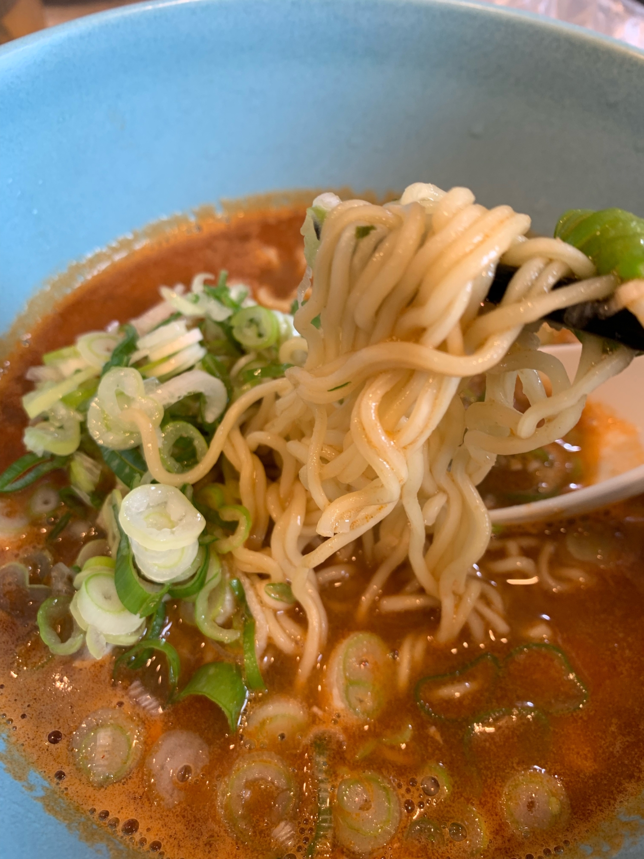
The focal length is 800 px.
> how long the sliced green onion at 248,641 in real life
2.6 cm
> The length of the scallion ring at 214,604 is what?
2.1 cm
